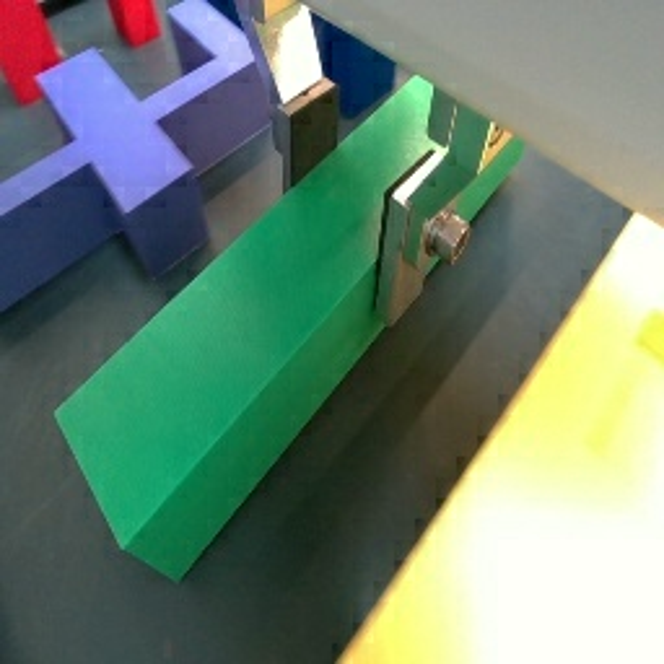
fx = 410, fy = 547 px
From where the picture was taken, the spot at (623, 603) is about 2.9 inches away.
The range from the camera to the spot at (385, 387) is 6.1 inches.
A straight line from the spot at (623, 603) to the spot at (385, 387) would be 3.5 inches long.
The spot at (561, 405) lies at a distance from the spot at (302, 447) of about 3.3 inches.
